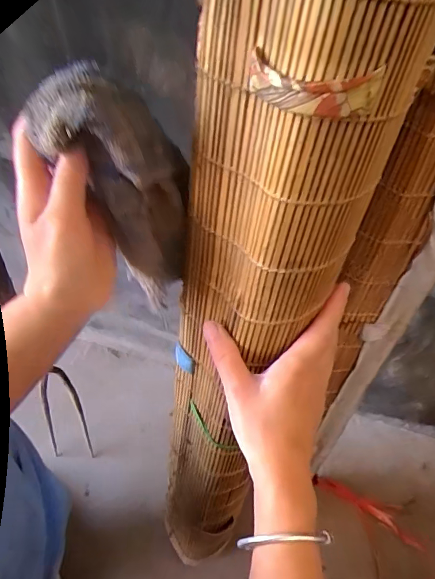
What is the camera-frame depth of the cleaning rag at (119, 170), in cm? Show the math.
Opposite edges: (41, 83), (182, 275)
Real span across the view ≈ 17.6 cm
Span in pixels = √((182 - 41)² + (275 - 83)²) = 238 px
Focal length ≈ 430 px
Distance from the camera = focal length × real span / span in pixels = 430 × 17.6 / 238 = 31.8 cm
